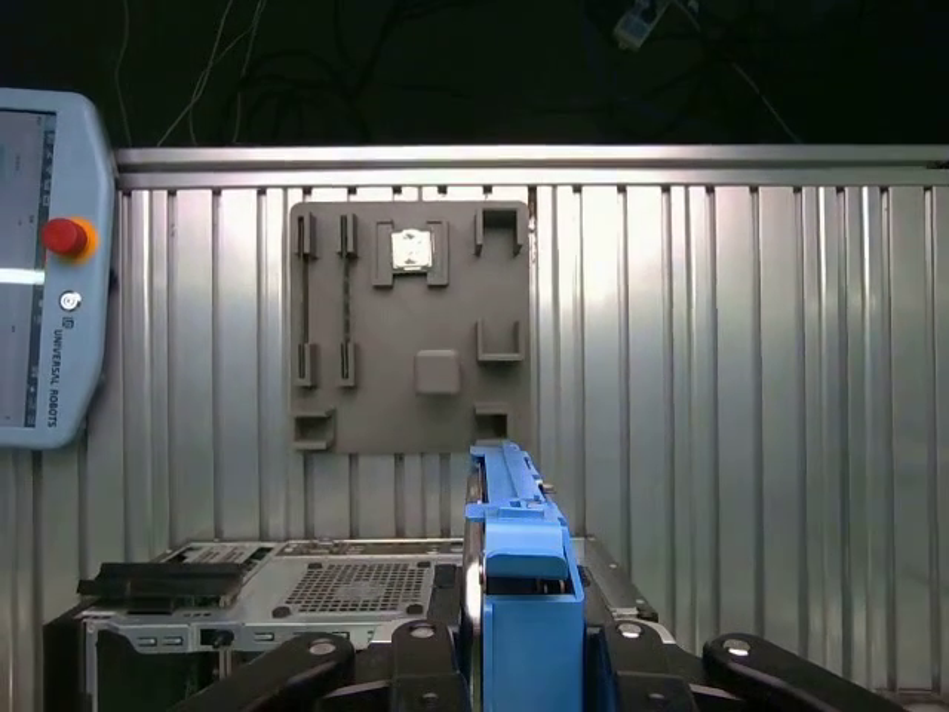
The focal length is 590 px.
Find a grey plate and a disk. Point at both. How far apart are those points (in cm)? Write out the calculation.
Grey plate: at (408, 319), depth ~ 50.9 cm
Disk: at (519, 586), depth ~ 12.5 cm
Difference in the image plane ~ 10.9 cm
Depth difference = 50.9 - 12.5 = 38.4 cm
Distance = sqrt(difference in the image plane**2 + depth difference**2) = sqrt(10.9**2 + 38.4**2) = 39.9 cm
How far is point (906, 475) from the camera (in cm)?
52.5
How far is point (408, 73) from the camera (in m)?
1.349
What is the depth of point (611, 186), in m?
0.523
